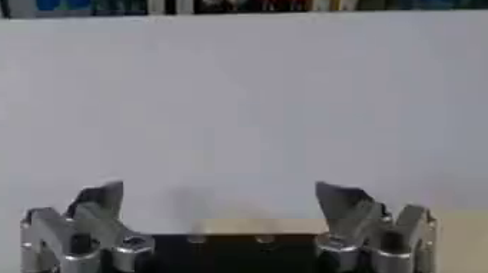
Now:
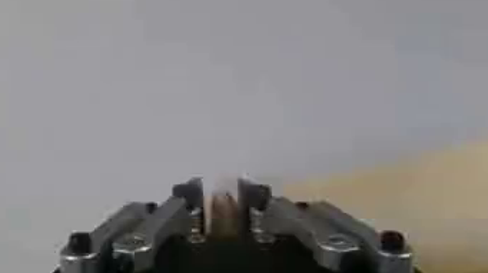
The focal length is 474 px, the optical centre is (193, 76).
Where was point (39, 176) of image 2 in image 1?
out of view
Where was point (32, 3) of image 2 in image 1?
[70, 111]
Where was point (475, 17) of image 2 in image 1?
out of view
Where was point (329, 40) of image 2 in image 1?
out of view
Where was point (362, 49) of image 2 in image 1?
out of view
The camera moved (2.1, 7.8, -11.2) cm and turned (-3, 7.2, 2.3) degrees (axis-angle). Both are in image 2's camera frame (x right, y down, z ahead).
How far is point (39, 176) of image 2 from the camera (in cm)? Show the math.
Same point in image 1: out of view, so can't triangulate
Estimated depth: about 26.5 cm
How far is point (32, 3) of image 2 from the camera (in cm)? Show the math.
Same point in image 1: (70, 111)
Lens distortion: small
Corrected for the turn = (70, 111) rotated by (3, -7.2, -2.3) degrees = (5, 93)
Shift in y = 93 - 3 = 90 px
Pixels from centre = 93 - 76 = 17 px
Depth = (focal length * move down - pixels from centre * move ahead) / shift = (474 * 7.8 - 17 * (-11.2)) / 90 = (3697.2 - (-190.4)) / 90 = 3887.6 / 90 = 43.2 cm
